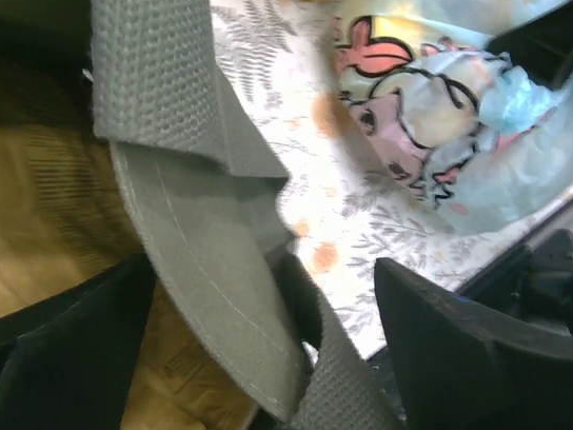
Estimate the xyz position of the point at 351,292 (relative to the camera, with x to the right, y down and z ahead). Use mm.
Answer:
(65, 78, 419)

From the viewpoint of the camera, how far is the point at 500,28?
342mm

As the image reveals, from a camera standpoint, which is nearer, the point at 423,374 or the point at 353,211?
the point at 423,374

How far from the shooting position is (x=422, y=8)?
13.46 inches

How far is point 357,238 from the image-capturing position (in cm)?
42.3

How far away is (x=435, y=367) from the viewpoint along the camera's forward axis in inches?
4.02

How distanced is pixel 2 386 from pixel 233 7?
382mm

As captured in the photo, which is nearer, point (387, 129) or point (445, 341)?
point (445, 341)

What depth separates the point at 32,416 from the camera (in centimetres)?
7.6

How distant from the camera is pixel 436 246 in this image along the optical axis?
1.516 ft

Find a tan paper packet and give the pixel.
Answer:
[12, 222]

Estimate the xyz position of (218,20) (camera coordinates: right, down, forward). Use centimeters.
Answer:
(-6.2, -17.7, 37.2)

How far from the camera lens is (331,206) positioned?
412mm

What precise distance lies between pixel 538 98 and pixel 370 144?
0.155 metres

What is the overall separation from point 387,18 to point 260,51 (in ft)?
0.381

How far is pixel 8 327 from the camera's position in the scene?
0.080m

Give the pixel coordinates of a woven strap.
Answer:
[349, 423]

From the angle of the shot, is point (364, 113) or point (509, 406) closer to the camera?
point (509, 406)

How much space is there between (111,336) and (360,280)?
0.336 metres
